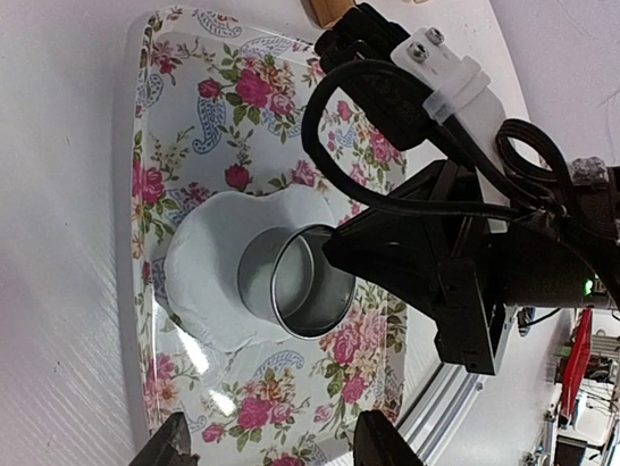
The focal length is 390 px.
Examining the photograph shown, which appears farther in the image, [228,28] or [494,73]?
[494,73]

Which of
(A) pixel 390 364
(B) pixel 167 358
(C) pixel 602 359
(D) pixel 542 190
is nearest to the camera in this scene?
(D) pixel 542 190

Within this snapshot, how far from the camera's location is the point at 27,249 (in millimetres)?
147

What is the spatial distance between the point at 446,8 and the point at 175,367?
18.94 inches

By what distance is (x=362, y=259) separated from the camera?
0.206 meters

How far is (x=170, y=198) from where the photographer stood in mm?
193

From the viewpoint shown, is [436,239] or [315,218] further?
[315,218]

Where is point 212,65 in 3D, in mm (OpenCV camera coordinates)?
(-56, -99, 208)

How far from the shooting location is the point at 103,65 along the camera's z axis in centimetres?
16.9

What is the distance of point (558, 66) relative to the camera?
53.2 cm

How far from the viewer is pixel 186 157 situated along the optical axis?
0.199 metres

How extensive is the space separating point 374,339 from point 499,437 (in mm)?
399

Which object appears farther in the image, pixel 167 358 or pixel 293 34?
pixel 293 34

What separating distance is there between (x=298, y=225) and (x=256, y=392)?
10.8 centimetres

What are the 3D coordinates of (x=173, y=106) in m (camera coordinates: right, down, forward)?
(-0.074, -0.069, 0.193)

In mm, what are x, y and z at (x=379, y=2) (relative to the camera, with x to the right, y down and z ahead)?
(69, -216, 318)

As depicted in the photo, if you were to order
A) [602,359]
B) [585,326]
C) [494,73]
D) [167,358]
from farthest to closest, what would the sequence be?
[602,359] > [585,326] > [494,73] > [167,358]

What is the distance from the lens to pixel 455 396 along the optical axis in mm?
378

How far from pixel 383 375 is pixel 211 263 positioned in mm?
192

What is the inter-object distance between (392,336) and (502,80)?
0.438 meters

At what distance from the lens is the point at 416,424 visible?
0.334 m

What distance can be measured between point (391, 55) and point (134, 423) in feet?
0.696

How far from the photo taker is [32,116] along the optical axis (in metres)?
0.146
